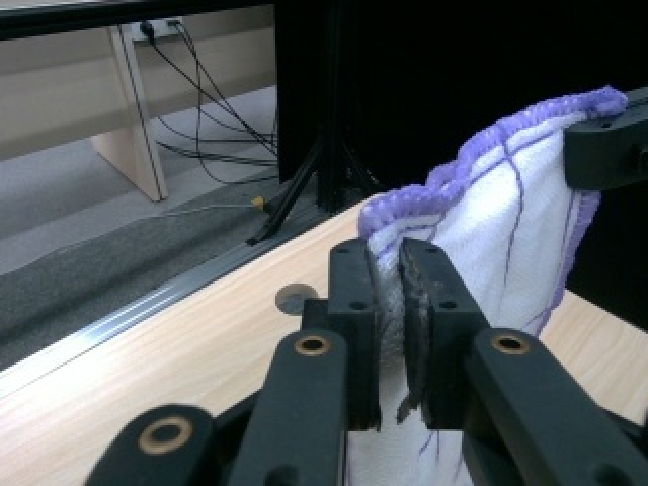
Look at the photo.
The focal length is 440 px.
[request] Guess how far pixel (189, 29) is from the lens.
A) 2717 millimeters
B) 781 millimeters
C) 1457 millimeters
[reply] C
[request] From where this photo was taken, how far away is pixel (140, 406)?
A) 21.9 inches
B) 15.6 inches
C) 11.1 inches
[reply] B
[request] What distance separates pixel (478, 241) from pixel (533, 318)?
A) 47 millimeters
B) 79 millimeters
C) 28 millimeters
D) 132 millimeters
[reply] A
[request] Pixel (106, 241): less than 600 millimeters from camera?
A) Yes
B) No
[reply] B
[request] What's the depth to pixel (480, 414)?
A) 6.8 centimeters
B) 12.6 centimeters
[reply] A
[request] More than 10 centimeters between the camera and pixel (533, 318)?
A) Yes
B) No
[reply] A
